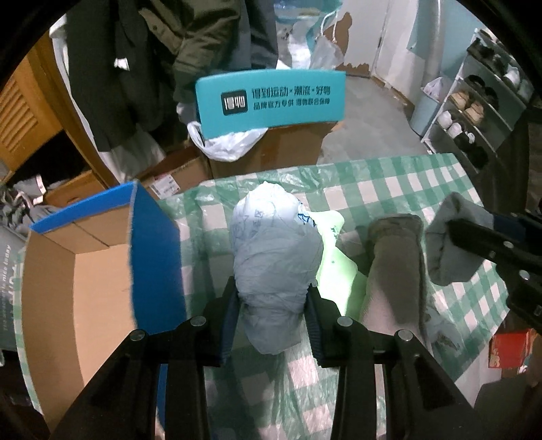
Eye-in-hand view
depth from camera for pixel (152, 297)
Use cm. Roughly 14 cm from the viewpoint.
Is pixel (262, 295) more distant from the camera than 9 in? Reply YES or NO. NO
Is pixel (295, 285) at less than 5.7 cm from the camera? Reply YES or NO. NO
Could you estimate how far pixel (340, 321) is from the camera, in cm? About 8 cm.
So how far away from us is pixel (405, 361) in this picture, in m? Maybe 0.05 m.
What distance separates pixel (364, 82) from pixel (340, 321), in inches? roughly 72 in
